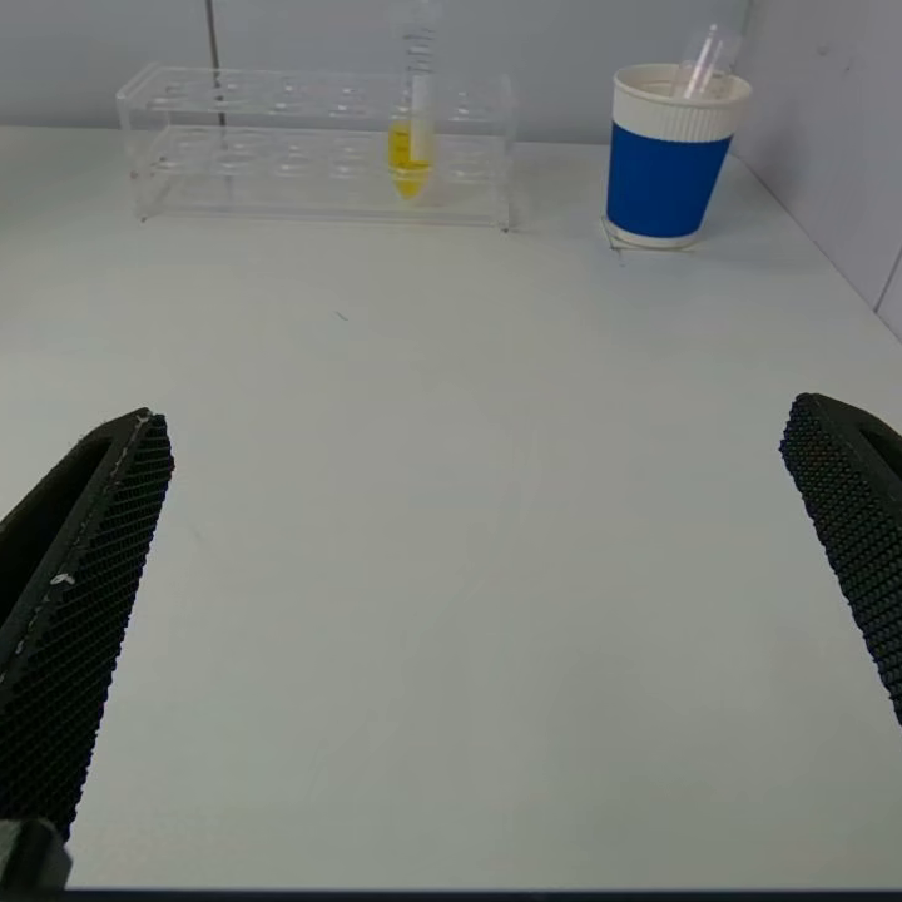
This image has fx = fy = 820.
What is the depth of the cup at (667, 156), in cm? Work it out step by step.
Actual size ≈ 6.4 cm
Opposite edges: (610, 151), (722, 161)
Size in pixels = √((722 − 610)² + (161 − 151)²) = 112 px
Distance = focal length × actual size / size in pixels = 820 × 6.4 / 112 = 46.9 cm
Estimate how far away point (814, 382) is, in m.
0.394
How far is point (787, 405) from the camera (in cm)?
37.8
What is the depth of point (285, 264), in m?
0.470
